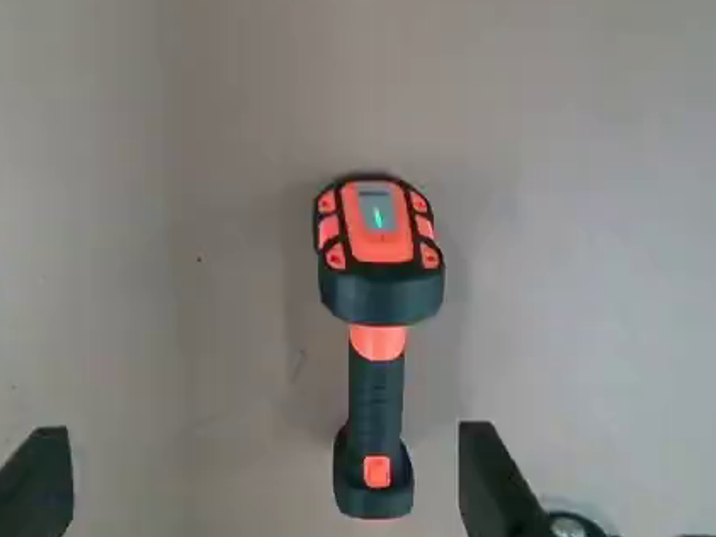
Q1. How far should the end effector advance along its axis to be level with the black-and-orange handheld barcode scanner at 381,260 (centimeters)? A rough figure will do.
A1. Looks like 19 centimeters.

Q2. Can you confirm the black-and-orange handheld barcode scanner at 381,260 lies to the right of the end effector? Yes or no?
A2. Yes.

